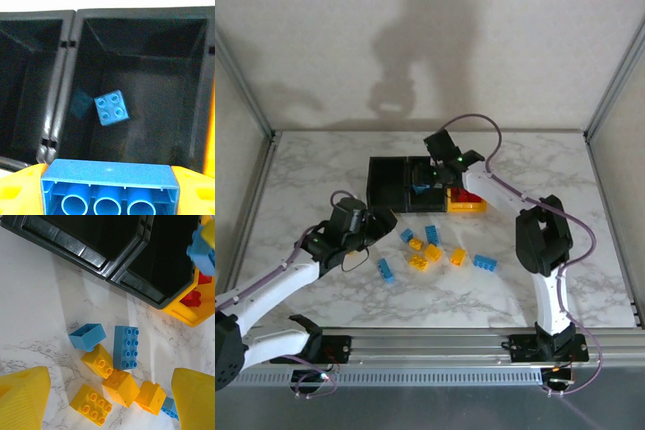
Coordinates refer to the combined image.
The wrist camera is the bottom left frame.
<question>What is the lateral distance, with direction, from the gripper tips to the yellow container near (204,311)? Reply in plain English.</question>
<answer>The left/right gap between the gripper fingers and the yellow container near (204,311) measures 7.3 in right.</answer>
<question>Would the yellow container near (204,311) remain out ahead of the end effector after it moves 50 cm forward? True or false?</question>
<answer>False</answer>
